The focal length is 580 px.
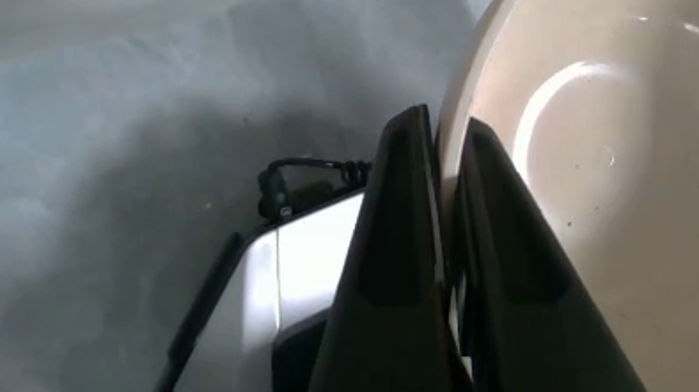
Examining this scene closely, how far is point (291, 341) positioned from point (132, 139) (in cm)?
32.5

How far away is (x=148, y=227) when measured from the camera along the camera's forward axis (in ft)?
2.294

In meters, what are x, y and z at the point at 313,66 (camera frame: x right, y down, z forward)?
(-0.048, -0.175, 0.774)

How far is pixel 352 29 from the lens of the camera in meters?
0.795

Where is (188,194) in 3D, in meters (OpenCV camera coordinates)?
(-0.192, -0.003, 0.716)

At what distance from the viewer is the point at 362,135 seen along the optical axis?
0.800 meters

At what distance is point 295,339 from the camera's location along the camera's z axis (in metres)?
0.525

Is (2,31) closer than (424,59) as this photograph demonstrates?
Yes

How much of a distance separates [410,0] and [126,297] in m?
0.546

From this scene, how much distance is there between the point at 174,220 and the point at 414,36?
41.7 cm

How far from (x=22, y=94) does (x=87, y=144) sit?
3.26 inches

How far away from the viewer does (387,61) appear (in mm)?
814

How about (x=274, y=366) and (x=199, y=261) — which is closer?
(x=274, y=366)

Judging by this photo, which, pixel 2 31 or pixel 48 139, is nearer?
pixel 2 31

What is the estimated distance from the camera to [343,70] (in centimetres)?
79.0

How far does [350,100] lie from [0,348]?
492 millimetres

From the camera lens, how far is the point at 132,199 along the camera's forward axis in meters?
0.691

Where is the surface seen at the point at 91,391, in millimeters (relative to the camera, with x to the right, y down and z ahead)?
(-287, 217, 684)

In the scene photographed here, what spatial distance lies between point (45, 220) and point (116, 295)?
0.370 ft

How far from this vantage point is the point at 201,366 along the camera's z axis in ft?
1.693

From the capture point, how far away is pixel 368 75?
2.636ft
